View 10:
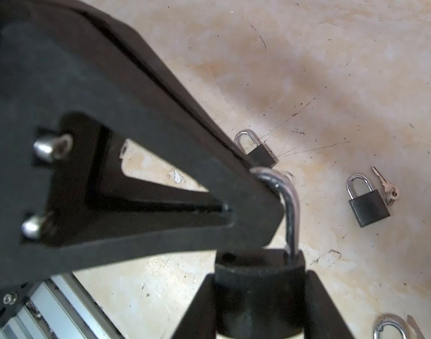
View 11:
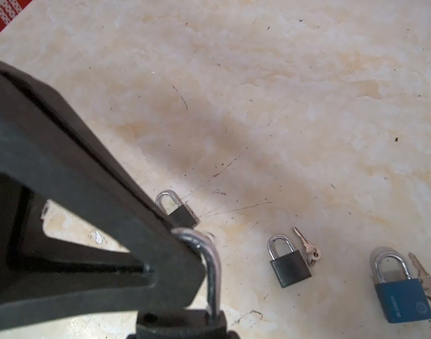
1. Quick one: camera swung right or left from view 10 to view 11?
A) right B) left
A) right
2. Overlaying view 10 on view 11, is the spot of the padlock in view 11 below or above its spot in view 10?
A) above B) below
B) below
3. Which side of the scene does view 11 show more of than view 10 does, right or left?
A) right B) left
A) right
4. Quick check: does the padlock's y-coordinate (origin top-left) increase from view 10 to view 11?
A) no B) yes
B) yes
